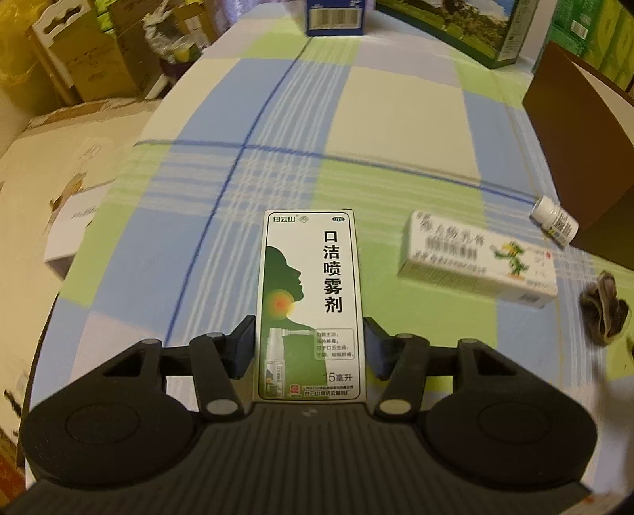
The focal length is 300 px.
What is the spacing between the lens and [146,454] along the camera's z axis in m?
0.040

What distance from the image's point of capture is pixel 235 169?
23.8 centimetres

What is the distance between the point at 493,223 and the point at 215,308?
0.746 feet

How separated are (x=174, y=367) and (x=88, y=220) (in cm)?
33.3

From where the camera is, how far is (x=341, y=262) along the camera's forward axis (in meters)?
0.149

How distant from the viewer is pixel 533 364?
159 mm

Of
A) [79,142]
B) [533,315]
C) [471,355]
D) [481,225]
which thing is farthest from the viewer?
[79,142]

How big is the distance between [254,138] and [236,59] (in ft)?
0.584

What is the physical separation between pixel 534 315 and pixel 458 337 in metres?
0.076

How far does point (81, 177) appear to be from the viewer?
2.005ft

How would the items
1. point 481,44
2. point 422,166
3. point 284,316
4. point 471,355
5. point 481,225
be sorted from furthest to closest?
1. point 481,44
2. point 422,166
3. point 481,225
4. point 284,316
5. point 471,355

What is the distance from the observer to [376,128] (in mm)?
261

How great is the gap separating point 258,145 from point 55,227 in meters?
0.326

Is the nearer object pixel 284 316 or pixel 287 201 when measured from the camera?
pixel 284 316

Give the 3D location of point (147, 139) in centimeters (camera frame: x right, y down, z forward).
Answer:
(-17.0, -11.7, 26.0)

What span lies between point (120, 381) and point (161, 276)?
14.5 cm

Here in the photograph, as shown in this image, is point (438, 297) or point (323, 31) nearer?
point (438, 297)

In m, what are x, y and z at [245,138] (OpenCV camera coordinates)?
(-0.059, -0.104, 0.255)

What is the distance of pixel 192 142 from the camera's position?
10.04 inches

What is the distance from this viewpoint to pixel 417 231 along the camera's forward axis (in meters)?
0.181

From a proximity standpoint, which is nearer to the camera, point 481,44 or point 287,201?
point 287,201

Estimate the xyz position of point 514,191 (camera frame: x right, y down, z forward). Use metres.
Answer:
(0.197, -0.058, 0.231)

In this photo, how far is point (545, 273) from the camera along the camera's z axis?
165 mm
